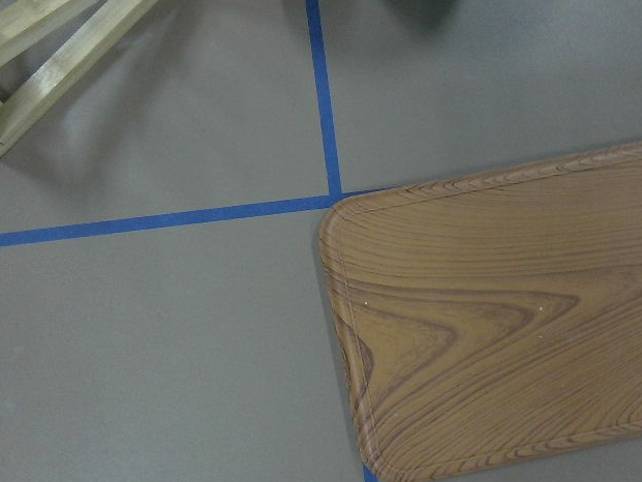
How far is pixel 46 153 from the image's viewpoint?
371 mm

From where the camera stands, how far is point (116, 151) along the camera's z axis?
37.3cm

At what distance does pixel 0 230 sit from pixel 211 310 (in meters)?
0.174

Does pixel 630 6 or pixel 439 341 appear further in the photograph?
pixel 630 6

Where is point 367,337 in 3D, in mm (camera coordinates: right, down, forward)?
(35, 72, 358)

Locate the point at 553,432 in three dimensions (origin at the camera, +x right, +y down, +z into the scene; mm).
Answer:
(173, 143, 356)

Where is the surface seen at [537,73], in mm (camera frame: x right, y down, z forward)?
(171, -132, 380)

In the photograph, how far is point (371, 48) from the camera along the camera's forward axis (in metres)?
0.380

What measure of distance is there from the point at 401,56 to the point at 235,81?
132mm

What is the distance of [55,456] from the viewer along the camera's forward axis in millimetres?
360

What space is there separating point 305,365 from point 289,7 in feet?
0.918

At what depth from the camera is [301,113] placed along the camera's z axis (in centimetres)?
37.6

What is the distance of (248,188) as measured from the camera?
0.373 meters

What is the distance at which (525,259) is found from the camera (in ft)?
1.191

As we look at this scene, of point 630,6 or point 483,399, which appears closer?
point 483,399

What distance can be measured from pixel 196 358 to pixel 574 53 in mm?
379

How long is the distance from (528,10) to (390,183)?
17.8cm

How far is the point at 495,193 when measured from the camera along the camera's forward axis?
364mm

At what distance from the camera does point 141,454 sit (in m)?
0.361

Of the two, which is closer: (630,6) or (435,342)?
(435,342)

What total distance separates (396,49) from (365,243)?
0.515 ft
